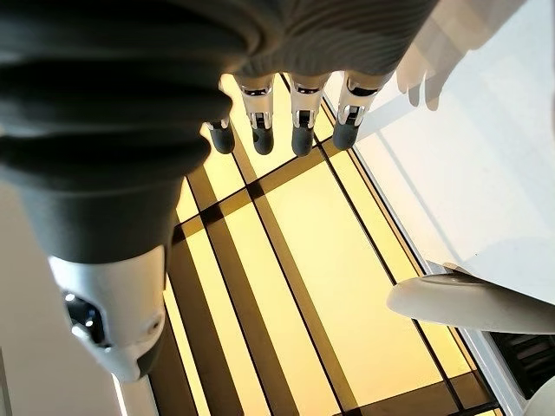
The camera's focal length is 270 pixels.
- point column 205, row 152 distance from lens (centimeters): 6
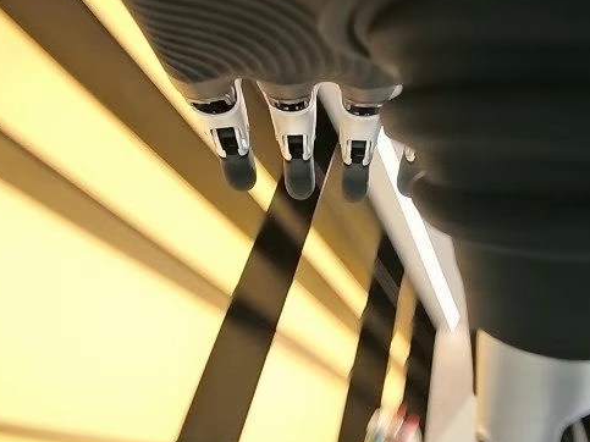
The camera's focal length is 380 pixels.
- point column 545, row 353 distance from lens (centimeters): 7
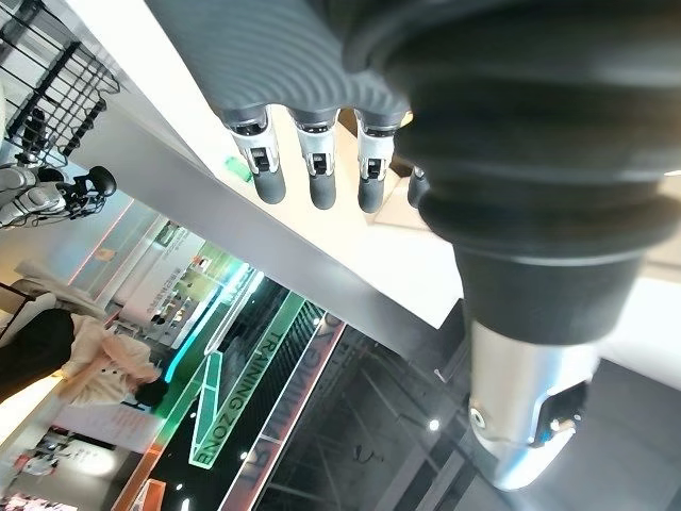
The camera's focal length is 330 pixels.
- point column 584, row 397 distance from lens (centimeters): 8
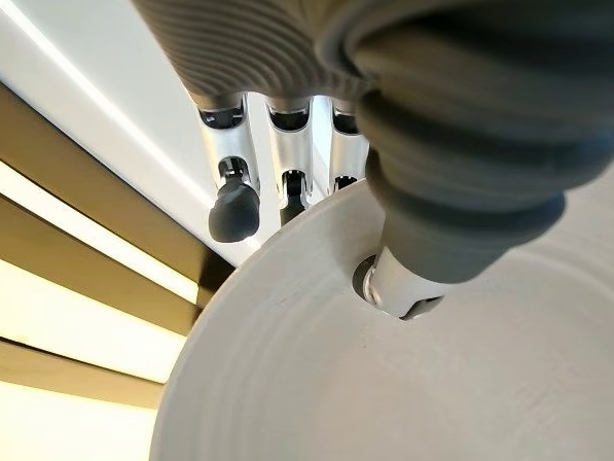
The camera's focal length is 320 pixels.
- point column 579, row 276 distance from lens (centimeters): 13
